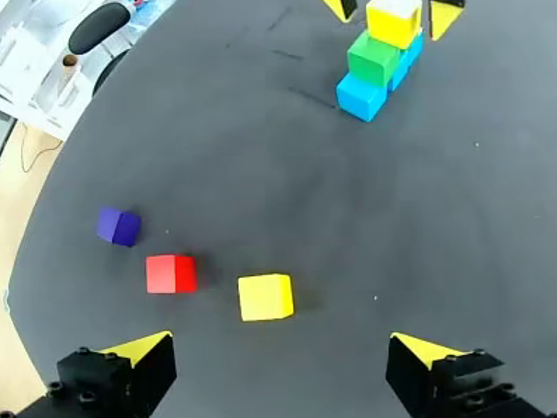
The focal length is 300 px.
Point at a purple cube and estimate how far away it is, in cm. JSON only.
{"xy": [117, 226], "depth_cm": 24.3}
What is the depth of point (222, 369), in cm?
22.3
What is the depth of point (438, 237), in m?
0.196
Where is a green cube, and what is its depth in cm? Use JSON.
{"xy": [372, 61], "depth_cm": 17.2}
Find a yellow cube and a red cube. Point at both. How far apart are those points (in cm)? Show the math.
Yellow cube: pixel (267, 293), depth: about 19.3 cm
Red cube: pixel (170, 272), depth: about 21.6 cm
Offset in the image plane: about 7.7 cm
Depth offset = 21.6 - 19.3 = 2.3 cm
Distance = sqrt(offset in the image plane^2 + depth offset^2) = sqrt(7.7^2 + 2.3^2) = 8.0 cm
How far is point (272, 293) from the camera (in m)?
0.192
